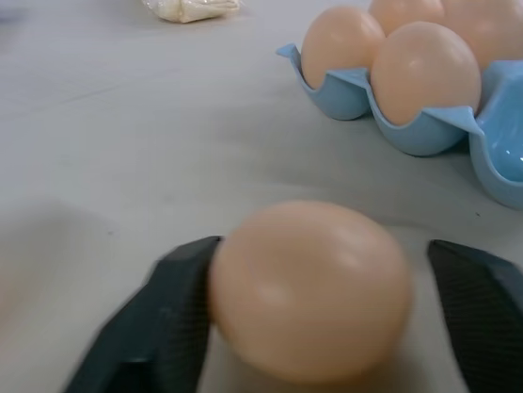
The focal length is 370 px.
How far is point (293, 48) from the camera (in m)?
0.176
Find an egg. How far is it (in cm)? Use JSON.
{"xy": [343, 38], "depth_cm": 15.3}
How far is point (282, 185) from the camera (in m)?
0.156
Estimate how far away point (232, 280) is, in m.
0.080
